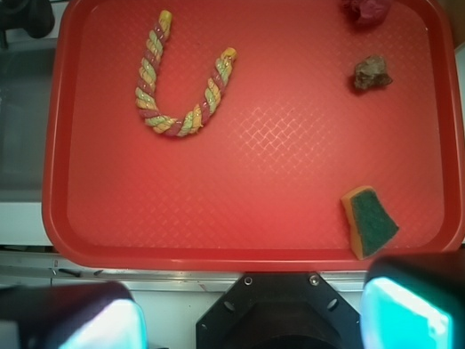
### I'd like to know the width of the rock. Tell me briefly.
Looks like 0.032 metres.

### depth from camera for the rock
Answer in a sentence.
Its depth is about 0.280 metres.

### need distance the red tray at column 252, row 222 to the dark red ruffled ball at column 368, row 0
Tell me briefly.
0.251 metres or so.

